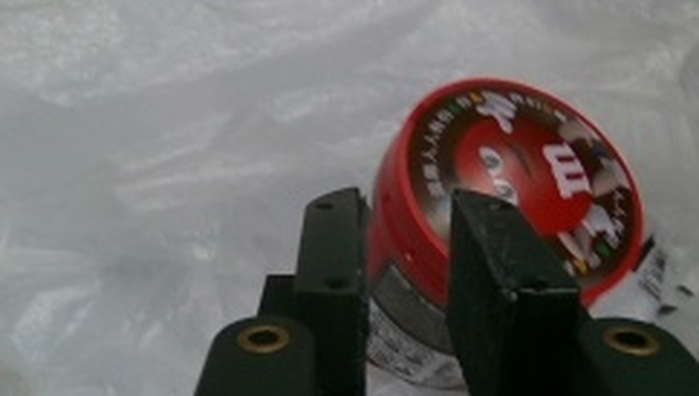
[INFO] more distant of the surface at (691, 24) / the surface at (495, 382): The surface at (691, 24)
[INFO] more distant of the surface at (313, 293) / the surface at (119, 229): The surface at (119, 229)
[INFO] more distant of the surface at (564, 354) / the surface at (388, 44): The surface at (388, 44)
[INFO] the surface at (76, 157) depth estimate: 21.1 centimetres
[INFO] 3D distance between the surface at (388, 44) and the surface at (564, 354): 21.6 centimetres
